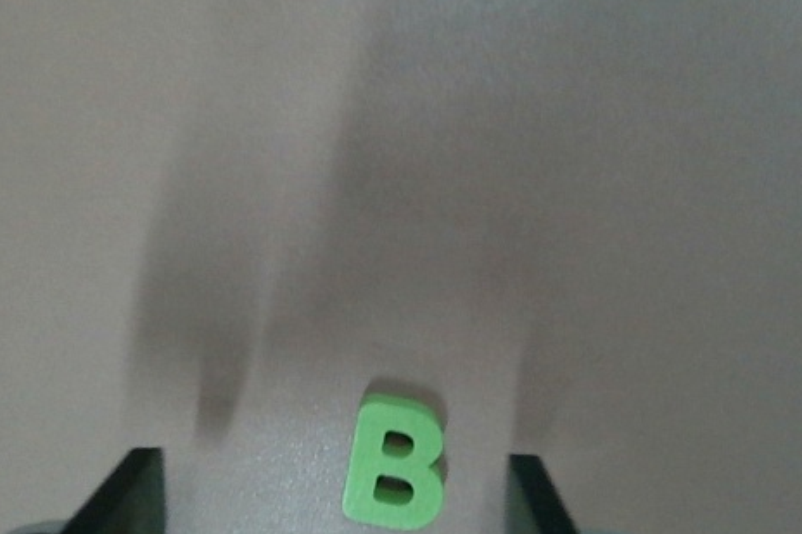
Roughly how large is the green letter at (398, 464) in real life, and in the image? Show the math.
True span: about 3.3 cm
Endpoints: (388, 525), (410, 400)
Span in the image = sqrt((410 - 388)^2 + (525 - 400)^2) = 127 px
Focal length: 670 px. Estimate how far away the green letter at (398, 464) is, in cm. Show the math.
Depth = focal length * true span / span in the image = 670 * 3.3 / 127 = 17.4 cm
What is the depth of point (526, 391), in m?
0.173
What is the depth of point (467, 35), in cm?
16.9
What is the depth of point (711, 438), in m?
0.170
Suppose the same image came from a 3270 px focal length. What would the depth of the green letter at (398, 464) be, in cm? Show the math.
Depth = focal length * true span / span in the image = 3270 * 3.3 / 127 = 85.0 cm
